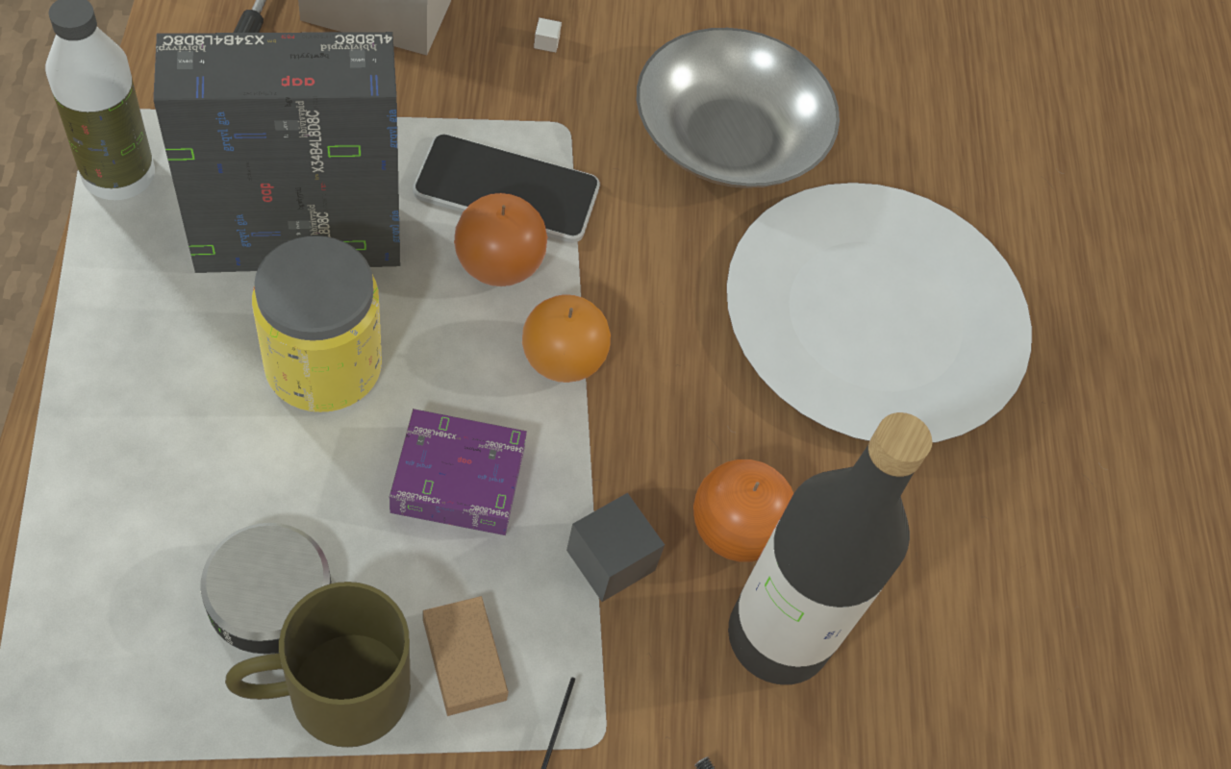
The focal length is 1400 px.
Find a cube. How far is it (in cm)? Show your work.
Pixel: (615, 547)
Edges: (592, 512), (637, 580)
Apparent span = √((637 − 592)² + (580 − 512)²) = 82 px
Actual span ≈ 5.8 cm
Distance from the camera = focal length × actual span / apparent span = 1400 × 5.8 / 82 = 99.0 cm
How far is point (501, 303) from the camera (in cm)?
111.7
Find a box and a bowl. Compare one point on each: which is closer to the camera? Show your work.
Box: pixel (280, 141), depth ≈ 97.5 cm
Bowl: pixel (737, 107), depth ≈ 124.7 cm
Compare the depths: 97.5 < 124.7
Answer: box
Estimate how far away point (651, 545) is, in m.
0.98
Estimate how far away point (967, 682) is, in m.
1.00
